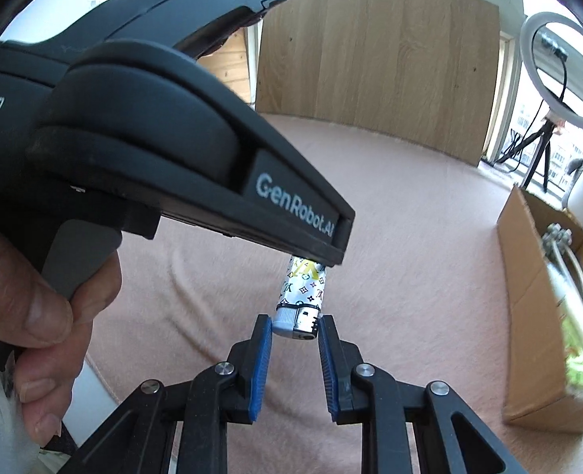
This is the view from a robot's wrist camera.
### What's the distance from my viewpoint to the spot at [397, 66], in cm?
38.1 centimeters.

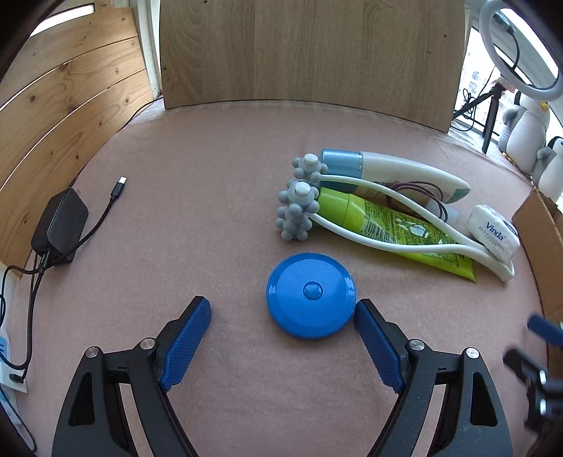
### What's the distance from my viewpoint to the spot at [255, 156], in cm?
20.5 centimeters.

